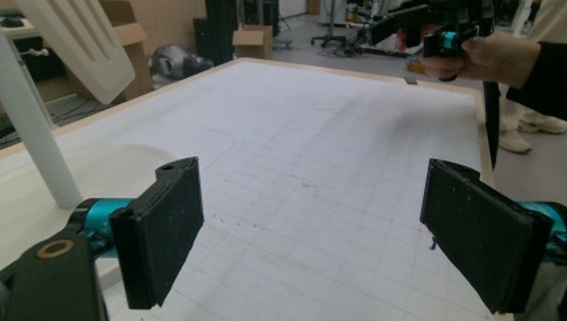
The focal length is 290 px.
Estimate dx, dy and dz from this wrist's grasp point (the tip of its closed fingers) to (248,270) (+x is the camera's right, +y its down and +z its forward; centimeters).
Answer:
(-3.6, 7.4, 9.9)

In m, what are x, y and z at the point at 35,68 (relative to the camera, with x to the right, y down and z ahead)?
(-1.764, -0.651, 2.047)

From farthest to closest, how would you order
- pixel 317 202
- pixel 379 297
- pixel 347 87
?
pixel 347 87
pixel 317 202
pixel 379 297

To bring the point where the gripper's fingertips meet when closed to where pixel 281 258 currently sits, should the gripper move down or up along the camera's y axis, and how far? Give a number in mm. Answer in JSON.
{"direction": "down", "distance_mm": 68}

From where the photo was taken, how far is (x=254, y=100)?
1.613 ft

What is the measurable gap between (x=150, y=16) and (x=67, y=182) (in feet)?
10.024

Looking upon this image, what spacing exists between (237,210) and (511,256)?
0.225 meters

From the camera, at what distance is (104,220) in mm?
75

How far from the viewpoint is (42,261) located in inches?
2.13

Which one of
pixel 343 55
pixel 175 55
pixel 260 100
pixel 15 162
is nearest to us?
pixel 15 162

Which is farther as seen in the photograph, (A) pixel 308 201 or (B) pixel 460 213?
(A) pixel 308 201

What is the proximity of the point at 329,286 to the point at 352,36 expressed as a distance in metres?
3.852

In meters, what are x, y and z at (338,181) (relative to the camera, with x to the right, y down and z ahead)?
(0.058, 0.022, 0.303)

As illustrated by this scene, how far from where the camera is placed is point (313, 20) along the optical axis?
528.9cm

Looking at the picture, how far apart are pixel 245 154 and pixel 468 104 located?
1.259 feet

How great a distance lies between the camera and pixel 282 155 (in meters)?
0.345

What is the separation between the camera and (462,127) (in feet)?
1.340

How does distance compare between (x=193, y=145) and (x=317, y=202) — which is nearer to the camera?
(x=317, y=202)

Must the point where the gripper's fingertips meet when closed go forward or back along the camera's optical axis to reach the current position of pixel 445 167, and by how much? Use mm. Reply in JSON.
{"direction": "back", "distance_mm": 25}

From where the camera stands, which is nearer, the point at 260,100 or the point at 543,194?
the point at 260,100

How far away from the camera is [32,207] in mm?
253

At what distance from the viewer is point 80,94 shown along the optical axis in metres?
2.252

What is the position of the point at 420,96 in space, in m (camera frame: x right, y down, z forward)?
(0.240, -0.111, 0.507)

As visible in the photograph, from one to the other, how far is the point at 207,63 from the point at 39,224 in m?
2.425

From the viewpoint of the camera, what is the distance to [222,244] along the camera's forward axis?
0.233 m

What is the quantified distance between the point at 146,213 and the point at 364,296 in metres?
0.175

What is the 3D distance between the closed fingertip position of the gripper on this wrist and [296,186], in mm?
183
